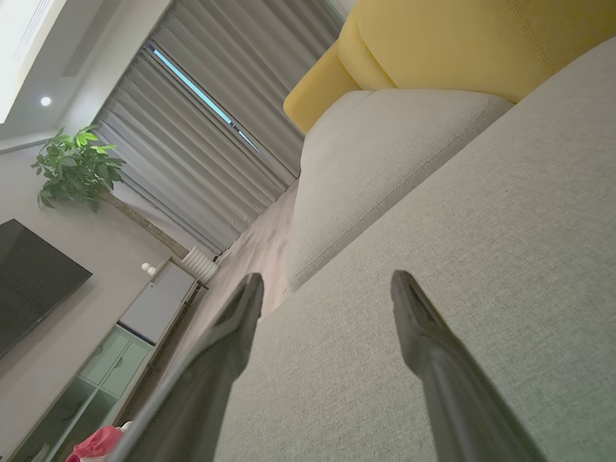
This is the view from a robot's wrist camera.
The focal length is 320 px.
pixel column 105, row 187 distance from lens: 327 centimeters
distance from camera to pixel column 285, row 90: 345 centimeters
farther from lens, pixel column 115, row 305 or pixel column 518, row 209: pixel column 115, row 305
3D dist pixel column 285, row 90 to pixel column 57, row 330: 294 centimeters
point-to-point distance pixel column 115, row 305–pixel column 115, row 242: 75 centimeters
